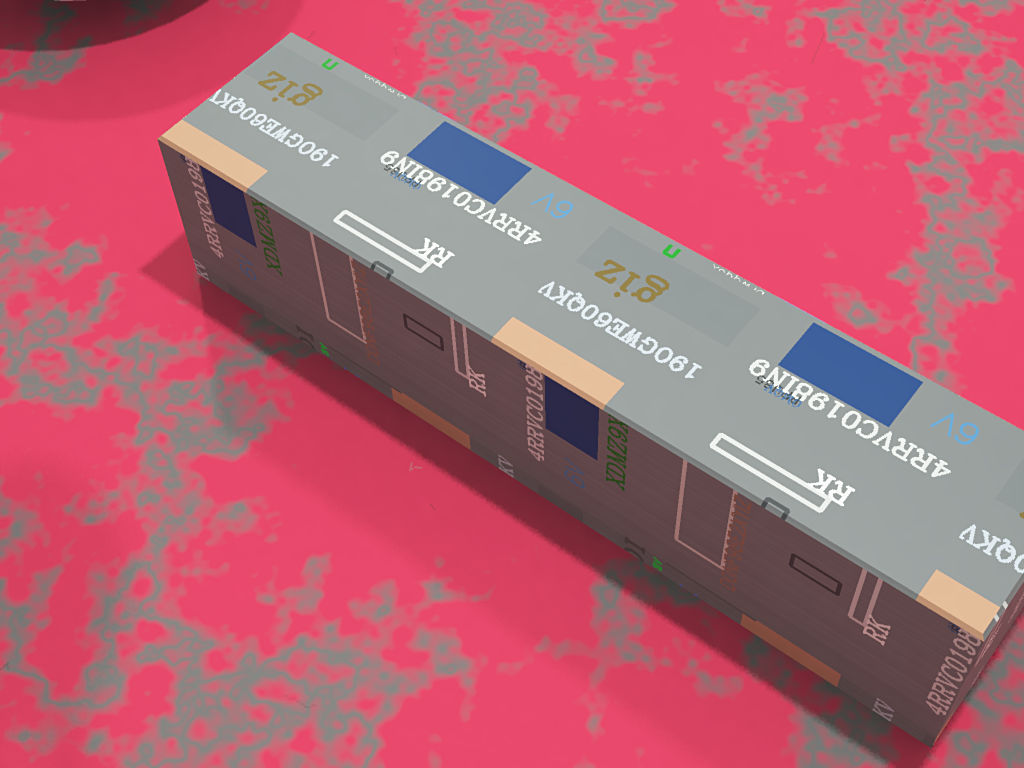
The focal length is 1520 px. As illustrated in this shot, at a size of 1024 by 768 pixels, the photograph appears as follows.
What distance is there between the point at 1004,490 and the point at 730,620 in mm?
65

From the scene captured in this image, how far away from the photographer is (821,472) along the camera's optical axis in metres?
0.276

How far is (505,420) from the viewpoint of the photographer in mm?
315

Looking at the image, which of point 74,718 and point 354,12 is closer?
point 74,718

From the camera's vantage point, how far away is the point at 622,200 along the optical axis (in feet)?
1.245

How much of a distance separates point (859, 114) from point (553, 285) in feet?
0.436

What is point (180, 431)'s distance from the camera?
0.342 meters

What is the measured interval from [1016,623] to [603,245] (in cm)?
11.3

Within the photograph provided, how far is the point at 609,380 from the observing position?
11.38 inches

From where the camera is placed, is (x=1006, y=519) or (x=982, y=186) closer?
(x=1006, y=519)

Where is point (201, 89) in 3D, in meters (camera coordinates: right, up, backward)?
(-0.083, 0.079, -0.407)

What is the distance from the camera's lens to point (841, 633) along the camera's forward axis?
0.935 ft

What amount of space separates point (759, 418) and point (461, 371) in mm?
64

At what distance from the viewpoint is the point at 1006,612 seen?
0.877 ft

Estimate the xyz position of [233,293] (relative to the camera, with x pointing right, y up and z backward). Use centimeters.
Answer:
(-6.6, 2.2, -36.2)

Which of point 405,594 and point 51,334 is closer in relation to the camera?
point 405,594

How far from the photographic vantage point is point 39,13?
427 millimetres
